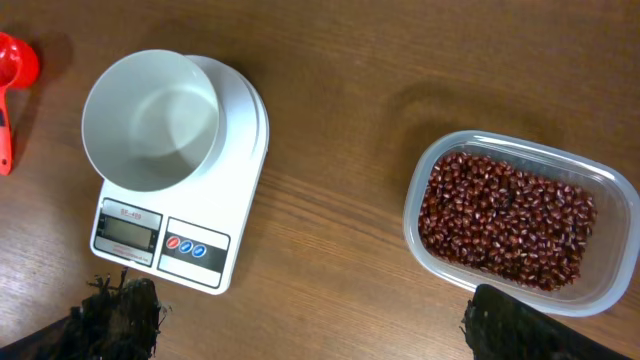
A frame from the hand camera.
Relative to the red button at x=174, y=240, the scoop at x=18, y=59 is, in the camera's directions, 18 cm left, 19 cm up and 3 cm forward.
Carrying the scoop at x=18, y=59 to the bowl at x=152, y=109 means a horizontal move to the right in the frame.
